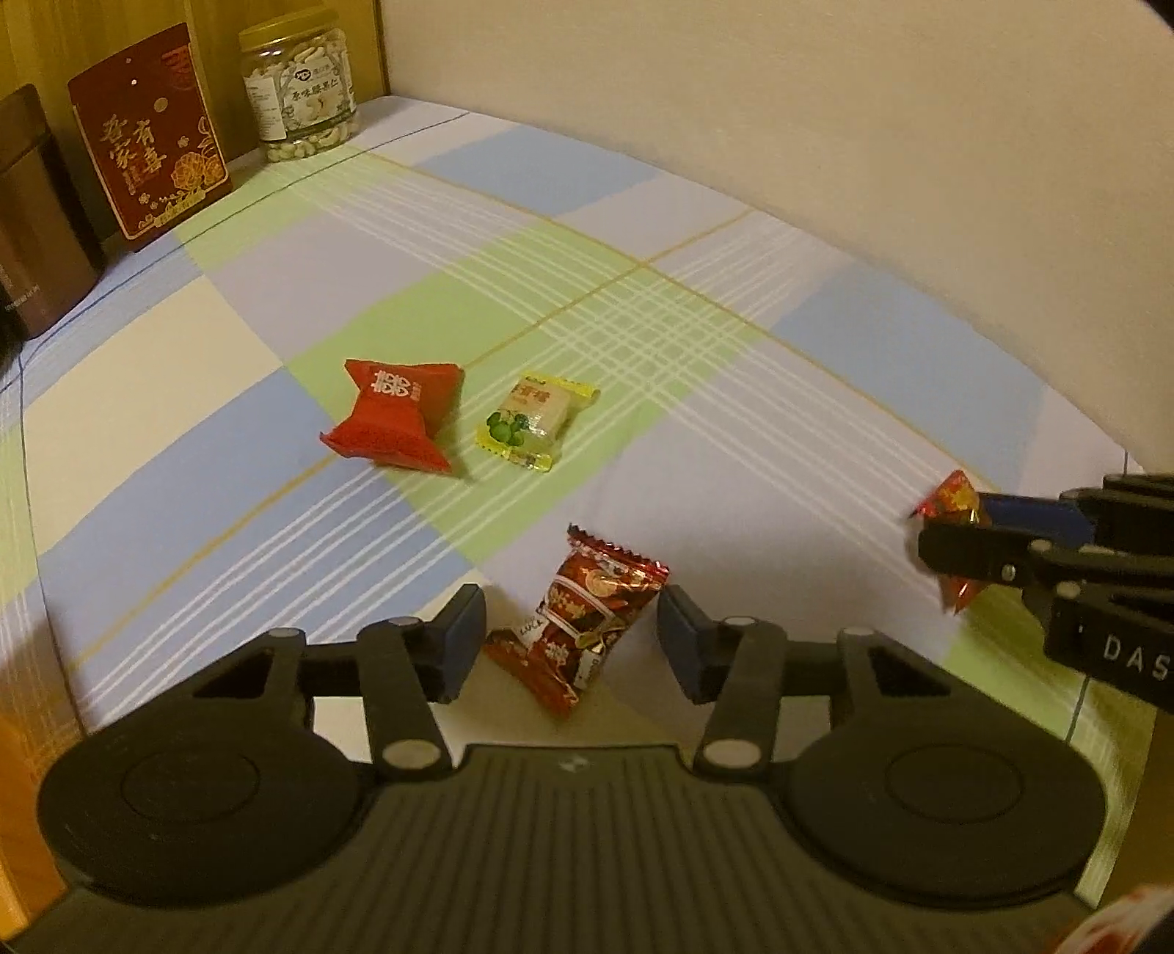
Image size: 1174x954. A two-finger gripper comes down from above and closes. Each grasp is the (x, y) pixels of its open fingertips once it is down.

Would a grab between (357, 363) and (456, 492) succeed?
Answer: Yes

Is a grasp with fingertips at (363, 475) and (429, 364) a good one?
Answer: No

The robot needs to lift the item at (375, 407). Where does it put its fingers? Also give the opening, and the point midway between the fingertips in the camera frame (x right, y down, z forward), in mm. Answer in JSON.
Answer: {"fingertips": [[329, 420], [471, 410]], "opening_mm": 59, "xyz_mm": [-68, -19, 208]}

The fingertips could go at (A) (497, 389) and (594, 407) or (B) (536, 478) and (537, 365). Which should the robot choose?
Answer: A

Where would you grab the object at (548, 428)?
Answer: [[474, 394], [605, 441]]

